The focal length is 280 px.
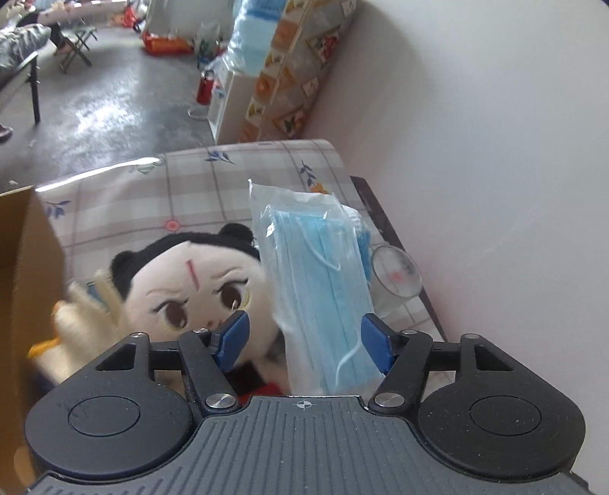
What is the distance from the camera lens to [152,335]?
6.68 inches

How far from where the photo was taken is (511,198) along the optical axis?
412mm

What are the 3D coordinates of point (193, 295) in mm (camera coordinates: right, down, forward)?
(-77, 29, 185)

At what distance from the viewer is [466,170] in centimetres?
48.7

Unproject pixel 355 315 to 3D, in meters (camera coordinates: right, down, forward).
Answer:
(0.044, 0.055, 0.248)

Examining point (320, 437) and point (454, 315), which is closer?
point (320, 437)

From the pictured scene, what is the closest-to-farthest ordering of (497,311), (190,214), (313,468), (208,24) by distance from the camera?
(313,468) → (190,214) → (497,311) → (208,24)

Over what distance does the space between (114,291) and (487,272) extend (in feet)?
1.876

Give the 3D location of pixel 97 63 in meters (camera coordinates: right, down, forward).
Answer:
(-1.456, -1.318, 1.243)

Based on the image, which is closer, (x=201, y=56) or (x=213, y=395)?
(x=213, y=395)

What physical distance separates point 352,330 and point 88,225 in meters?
0.332

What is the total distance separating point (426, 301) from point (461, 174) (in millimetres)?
275

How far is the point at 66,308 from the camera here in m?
0.133

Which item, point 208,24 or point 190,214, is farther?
point 208,24

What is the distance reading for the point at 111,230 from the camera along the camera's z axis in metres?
0.291

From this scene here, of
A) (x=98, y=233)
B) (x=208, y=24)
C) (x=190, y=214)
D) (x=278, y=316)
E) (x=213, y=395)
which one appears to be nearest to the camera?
(x=213, y=395)

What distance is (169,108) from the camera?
46.25 inches

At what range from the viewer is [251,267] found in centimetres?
22.2

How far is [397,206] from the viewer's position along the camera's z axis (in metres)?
0.655

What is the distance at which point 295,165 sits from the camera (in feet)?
1.536

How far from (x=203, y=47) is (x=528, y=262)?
7.629 ft

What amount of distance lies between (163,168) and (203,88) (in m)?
1.169

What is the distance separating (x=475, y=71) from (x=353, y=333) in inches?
21.92
